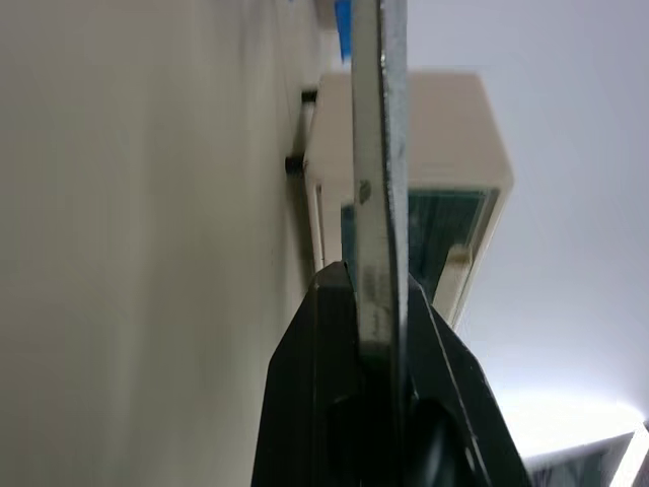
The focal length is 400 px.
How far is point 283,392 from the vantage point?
0.198 ft

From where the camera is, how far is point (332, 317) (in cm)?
6.9

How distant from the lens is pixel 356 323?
0.220ft

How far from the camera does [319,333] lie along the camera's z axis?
6.6 centimetres

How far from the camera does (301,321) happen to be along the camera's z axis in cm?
7.0
